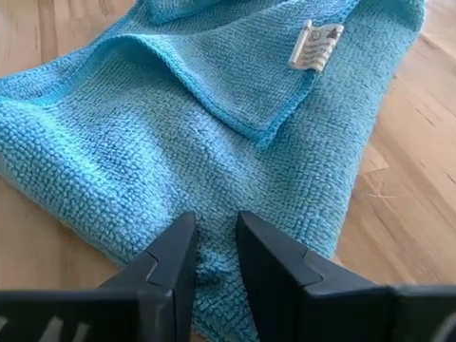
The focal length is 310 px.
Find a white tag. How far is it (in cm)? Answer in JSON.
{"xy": [313, 43], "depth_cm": 13.8}
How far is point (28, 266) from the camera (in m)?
0.103
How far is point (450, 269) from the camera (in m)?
0.102
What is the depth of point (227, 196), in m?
0.112
